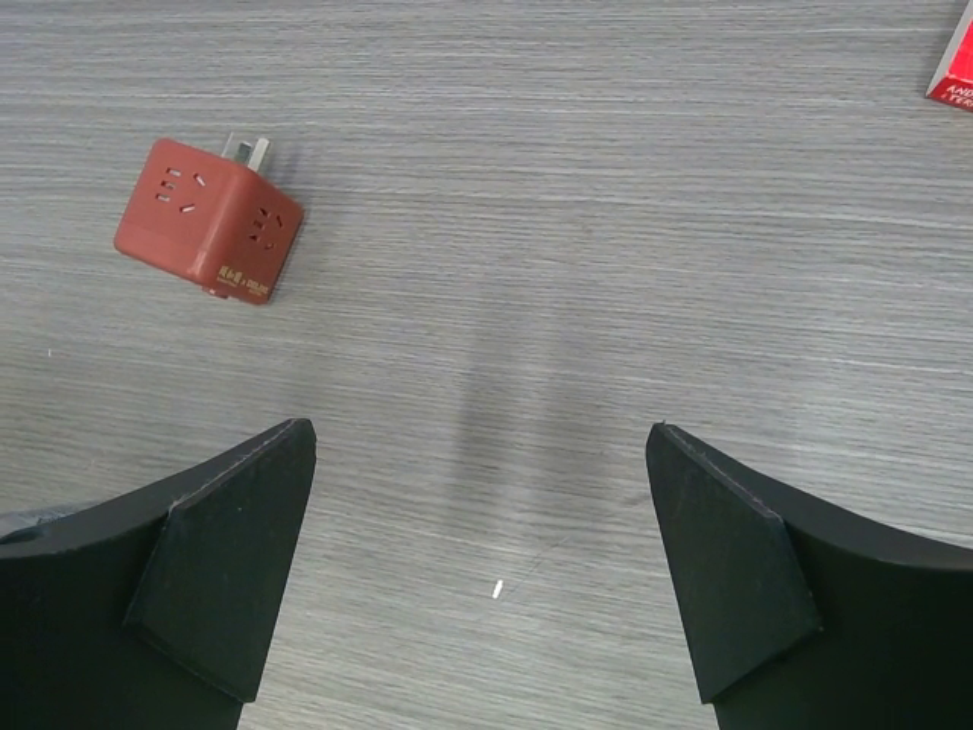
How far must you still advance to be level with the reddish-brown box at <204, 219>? Approx. 13.4 cm.
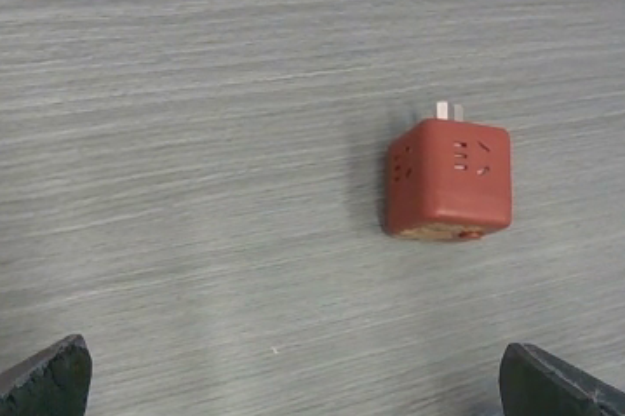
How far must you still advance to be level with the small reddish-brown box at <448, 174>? Approx. 19.1 cm.
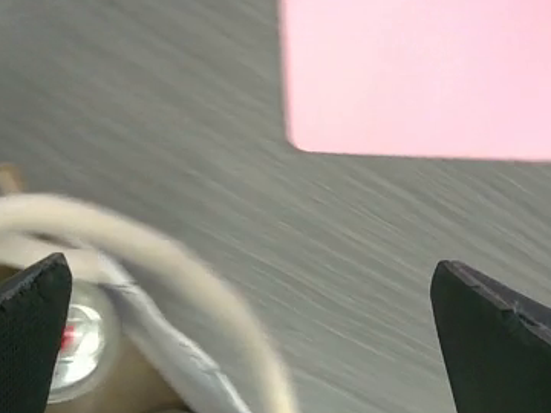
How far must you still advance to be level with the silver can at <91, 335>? Approx. 3.3 cm.
